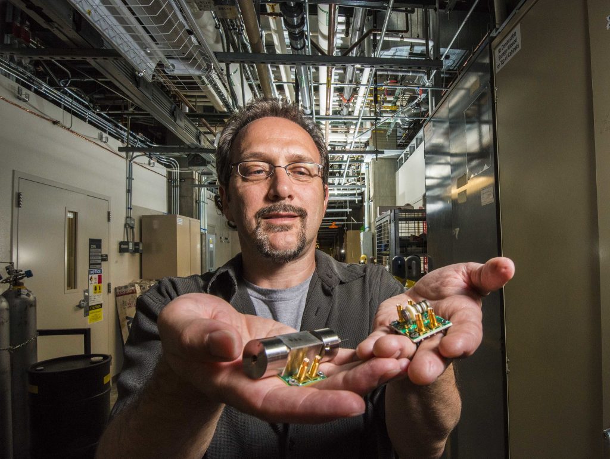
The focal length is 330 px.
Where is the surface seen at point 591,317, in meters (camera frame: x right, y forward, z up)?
(0.95, 1.10, -0.29)

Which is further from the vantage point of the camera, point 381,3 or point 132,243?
point 132,243

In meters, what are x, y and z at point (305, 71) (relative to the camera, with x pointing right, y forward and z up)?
(0.00, 3.47, 1.64)

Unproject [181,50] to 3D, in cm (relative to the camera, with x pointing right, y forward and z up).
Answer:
(-86, 233, 125)

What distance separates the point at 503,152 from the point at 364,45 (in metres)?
2.73

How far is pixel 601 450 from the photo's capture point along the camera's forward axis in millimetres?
1085

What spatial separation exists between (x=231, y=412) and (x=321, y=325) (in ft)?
1.32

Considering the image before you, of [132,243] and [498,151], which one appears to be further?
[132,243]

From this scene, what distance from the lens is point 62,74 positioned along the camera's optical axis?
3736 mm

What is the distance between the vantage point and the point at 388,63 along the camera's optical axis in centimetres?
258

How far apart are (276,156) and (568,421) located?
145cm

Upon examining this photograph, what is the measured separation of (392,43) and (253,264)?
3.55m

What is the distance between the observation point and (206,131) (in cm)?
593

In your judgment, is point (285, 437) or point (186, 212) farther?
point (186, 212)

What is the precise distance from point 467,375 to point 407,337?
1739 millimetres

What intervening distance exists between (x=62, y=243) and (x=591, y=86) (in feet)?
15.1

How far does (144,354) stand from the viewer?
113cm

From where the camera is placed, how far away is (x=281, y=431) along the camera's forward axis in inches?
40.3

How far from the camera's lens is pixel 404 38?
3.42 meters

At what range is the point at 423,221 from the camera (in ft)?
11.7

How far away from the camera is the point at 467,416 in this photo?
6.86 ft

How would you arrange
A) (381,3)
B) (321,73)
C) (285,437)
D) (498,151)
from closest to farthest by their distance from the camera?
(285,437), (498,151), (381,3), (321,73)

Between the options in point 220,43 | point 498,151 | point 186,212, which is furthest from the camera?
point 186,212
